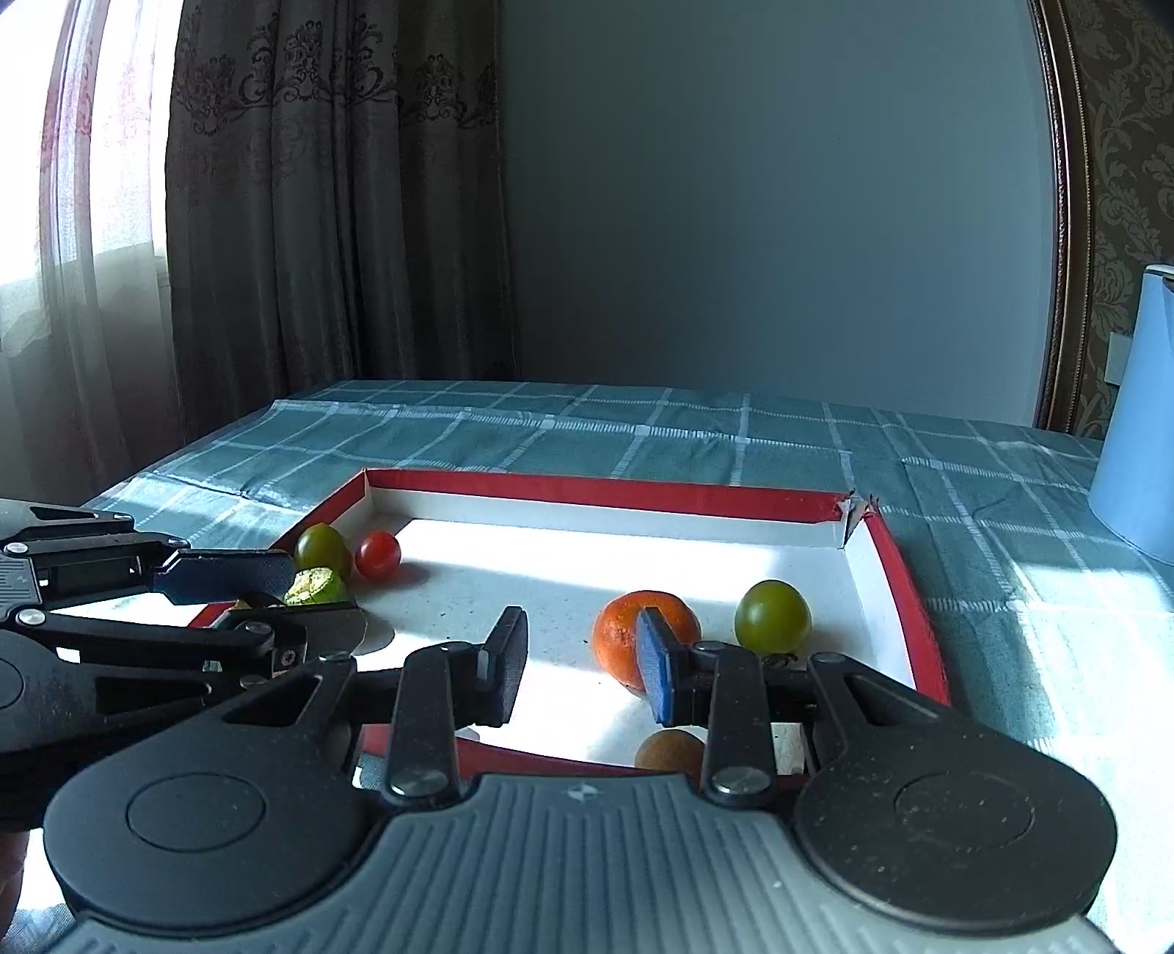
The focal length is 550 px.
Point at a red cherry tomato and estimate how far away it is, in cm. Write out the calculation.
Pixel: (378, 554)
Edge pixels: (377, 530), (377, 582)
Apparent size = 582 - 530 = 52 px
Physical size ~ 2.8 cm
Distance from the camera = focal length * physical size / apparent size = 550 * 2.8 / 52 = 29.6 cm
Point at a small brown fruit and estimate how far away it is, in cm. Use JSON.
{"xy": [668, 748], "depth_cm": 16.5}
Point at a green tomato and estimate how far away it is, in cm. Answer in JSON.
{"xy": [774, 616], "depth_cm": 21.7}
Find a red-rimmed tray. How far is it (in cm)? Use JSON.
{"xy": [587, 488], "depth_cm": 32.6}
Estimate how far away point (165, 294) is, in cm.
66.1
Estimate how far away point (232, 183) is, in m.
0.723
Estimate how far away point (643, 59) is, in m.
0.928
